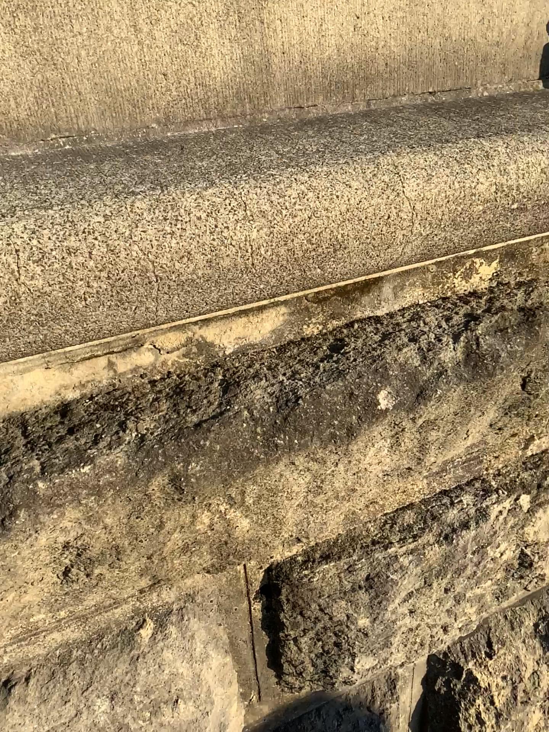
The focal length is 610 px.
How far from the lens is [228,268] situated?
2.13 ft

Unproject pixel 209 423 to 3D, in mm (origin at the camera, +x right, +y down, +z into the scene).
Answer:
(-77, 78, 727)

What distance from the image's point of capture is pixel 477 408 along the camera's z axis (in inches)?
38.0

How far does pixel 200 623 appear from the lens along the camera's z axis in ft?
3.27

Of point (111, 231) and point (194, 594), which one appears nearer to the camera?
point (111, 231)

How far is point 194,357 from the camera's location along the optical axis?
32.5 inches

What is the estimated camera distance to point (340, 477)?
2.84 ft

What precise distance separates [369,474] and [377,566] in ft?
0.83

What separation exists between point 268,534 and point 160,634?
0.26 metres

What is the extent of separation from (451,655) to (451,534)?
489 millimetres

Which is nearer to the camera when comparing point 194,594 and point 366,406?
point 366,406

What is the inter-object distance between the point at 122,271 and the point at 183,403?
0.70 feet

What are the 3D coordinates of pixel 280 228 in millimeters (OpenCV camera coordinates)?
(7, -139, 654)

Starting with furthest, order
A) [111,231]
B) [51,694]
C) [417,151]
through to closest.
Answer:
[51,694]
[417,151]
[111,231]

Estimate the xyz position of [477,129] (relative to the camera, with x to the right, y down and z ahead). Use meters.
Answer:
(0.28, -0.31, 0.82)

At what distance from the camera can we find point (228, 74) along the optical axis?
811mm

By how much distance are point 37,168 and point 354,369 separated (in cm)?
45

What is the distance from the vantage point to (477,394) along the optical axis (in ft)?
2.98

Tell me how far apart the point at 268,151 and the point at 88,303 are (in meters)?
0.30

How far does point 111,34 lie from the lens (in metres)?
0.73

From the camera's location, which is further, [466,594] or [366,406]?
[466,594]

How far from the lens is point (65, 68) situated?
2.38 ft

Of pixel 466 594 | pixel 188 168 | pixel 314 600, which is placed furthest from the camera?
pixel 466 594
